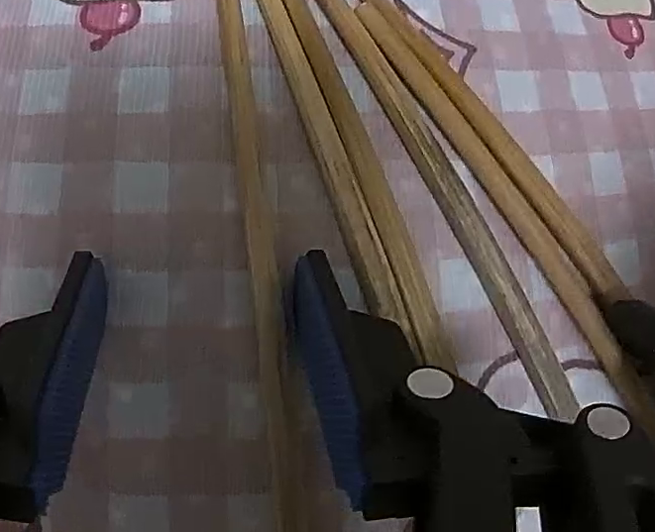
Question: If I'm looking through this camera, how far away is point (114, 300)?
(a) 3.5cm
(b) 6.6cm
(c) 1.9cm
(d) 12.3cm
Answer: (d) 12.3cm

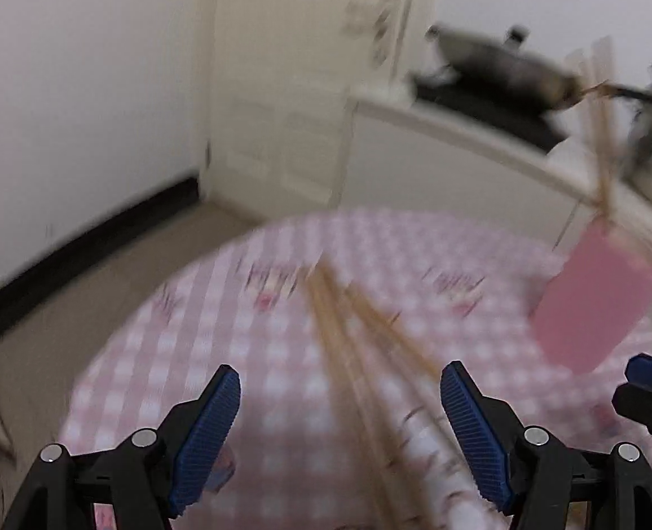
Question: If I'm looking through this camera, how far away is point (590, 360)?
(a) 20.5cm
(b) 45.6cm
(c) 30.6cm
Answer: (a) 20.5cm

